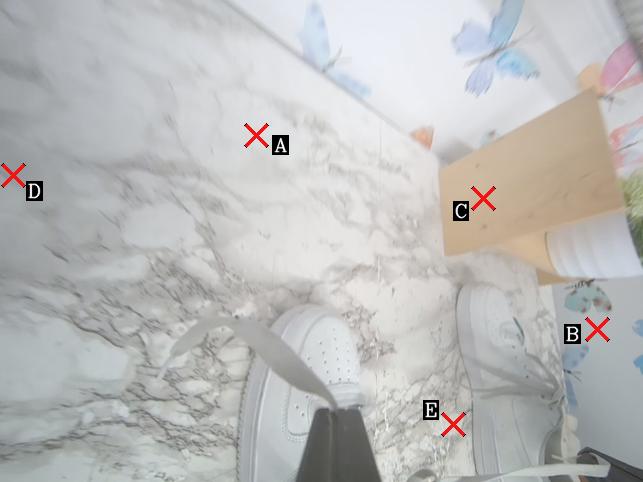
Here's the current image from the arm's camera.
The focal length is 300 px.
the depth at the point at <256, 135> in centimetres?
33 centimeters.
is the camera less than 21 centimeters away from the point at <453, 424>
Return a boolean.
False
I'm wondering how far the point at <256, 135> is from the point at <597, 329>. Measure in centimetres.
86 centimeters.
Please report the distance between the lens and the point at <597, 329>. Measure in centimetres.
67 centimeters.
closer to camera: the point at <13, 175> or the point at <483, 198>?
The point at <13, 175>.
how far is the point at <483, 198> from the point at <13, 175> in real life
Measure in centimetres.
51 centimeters.
